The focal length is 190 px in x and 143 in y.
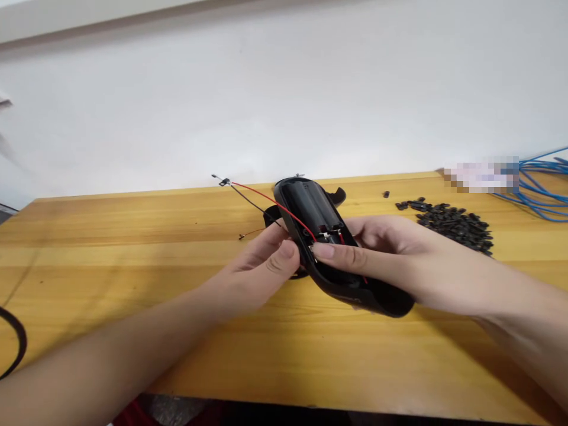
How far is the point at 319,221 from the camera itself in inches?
5.90

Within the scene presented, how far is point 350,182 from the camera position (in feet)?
1.267

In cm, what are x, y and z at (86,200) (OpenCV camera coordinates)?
(-46.0, -3.9, 39.9)

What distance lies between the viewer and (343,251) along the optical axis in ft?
0.435

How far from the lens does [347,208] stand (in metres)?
0.345

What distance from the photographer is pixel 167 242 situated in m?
0.303

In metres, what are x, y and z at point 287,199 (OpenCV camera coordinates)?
(0.002, -0.014, 0.151)

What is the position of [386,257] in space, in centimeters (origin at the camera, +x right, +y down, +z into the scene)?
(6.1, 3.5, 12.0)

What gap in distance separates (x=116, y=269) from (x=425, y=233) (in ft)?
1.309

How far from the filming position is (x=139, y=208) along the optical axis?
369mm

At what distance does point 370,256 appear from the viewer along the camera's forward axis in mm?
124

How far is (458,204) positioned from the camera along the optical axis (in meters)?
0.335

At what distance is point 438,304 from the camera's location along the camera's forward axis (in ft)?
0.371

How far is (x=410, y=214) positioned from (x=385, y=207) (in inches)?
1.46
